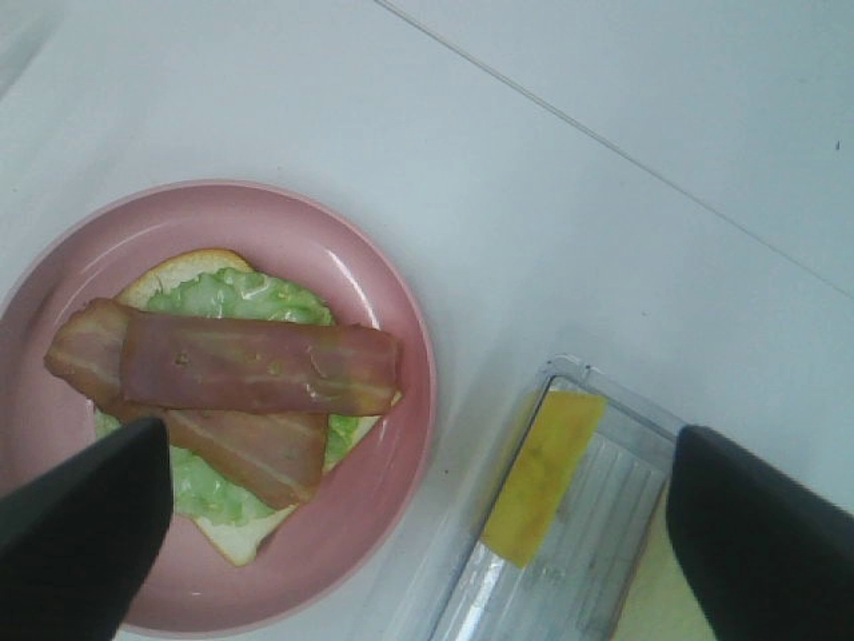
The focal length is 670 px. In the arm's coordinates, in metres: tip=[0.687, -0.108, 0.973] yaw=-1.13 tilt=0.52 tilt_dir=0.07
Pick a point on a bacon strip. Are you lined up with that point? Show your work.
Bacon strip: pixel (182, 361)
Spot straight below the gripper: (329, 412)
Error right in the image ≈ -0.067 m
Error up in the image ≈ 0.024 m
Image right, in the arm's axes = (cos(yaw), sin(yaw)) = (cos(-1.13), sin(-1.13)) = (0.427, -0.904)
Image up, in the arm's axes = (-sin(yaw), cos(yaw)) = (0.904, 0.427)
Move = error right · image right + error up · image up = -0.067 · (0.427, -0.904) + 0.024 · (0.904, 0.427) = (-0.007, 0.071) m
Goal = tip + move = (0.687, -0.108) + (-0.007, 0.071) = (0.680, -0.037) m
Length of the move = √((-0.007)² + 0.071²) = 0.071 m
Lined up (within 0.02 m)? 0.071 ≥ 0.02, so no
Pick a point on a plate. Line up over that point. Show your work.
Plate: pixel (194, 594)
Spot straight below the gripper: (329, 412)
Error right in the image ≈ -0.059 m
Error up in the image ≈ -0.082 m
Image right, in the arm's axes = (cos(yaw), sin(yaw)) = (cos(-1.13), sin(-1.13)) = (0.427, -0.904)
Image up, in the arm's axes = (-sin(yaw), cos(yaw)) = (0.904, 0.427)
Move = error right · image right + error up · image up = -0.059 · (0.427, -0.904) + (-0.082) · (0.904, 0.427) = (-0.099, 0.018) m
Goal = tip + move = (0.687, -0.108) + (-0.099, 0.018) = (0.588, -0.090) m
Length of the move = √((-0.099)² + 0.018²) = 0.101 m
Lined up before the move (within 0.02 m)? 0.101 ≥ 0.02, so no
